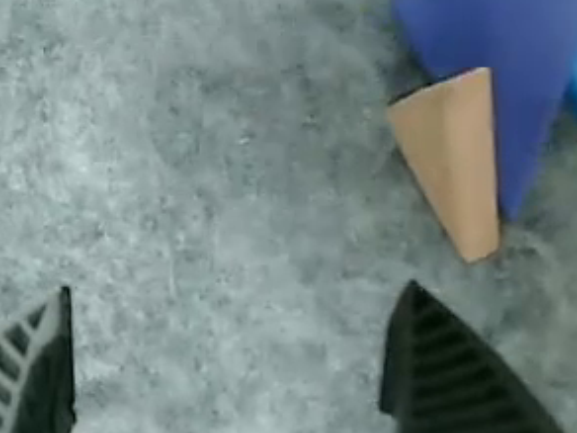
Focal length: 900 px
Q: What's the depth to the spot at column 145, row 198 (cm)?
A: 17.0 cm
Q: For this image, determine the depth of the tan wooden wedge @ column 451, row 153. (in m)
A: 0.161 m
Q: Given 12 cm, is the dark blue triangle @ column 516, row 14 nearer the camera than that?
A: no
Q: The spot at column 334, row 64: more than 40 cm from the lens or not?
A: no
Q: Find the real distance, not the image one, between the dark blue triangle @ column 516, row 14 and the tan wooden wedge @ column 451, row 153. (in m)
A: 0.026 m
